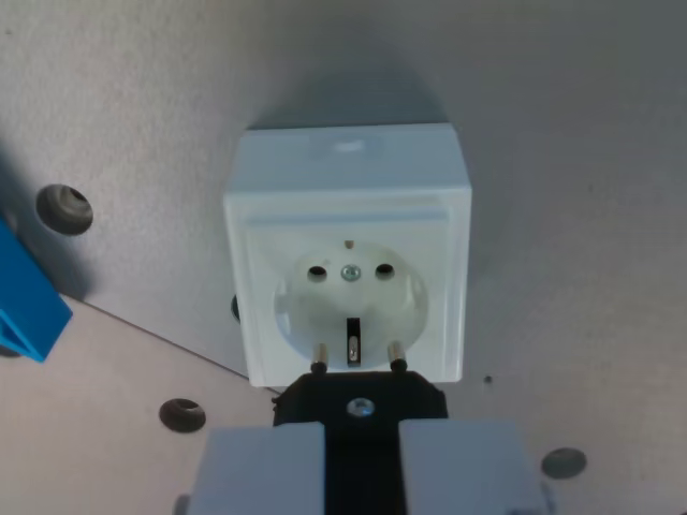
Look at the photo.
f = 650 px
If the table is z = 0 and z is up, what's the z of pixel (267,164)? around 0.030 metres
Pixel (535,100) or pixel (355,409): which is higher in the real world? pixel (355,409)
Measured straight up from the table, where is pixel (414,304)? around 0.044 metres
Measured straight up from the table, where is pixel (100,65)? around 0.000 metres
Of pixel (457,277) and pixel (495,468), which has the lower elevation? pixel (457,277)
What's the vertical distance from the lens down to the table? around 0.192 metres
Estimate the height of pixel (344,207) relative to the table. around 0.049 metres
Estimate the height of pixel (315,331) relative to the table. around 0.043 metres
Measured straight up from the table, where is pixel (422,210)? around 0.049 metres
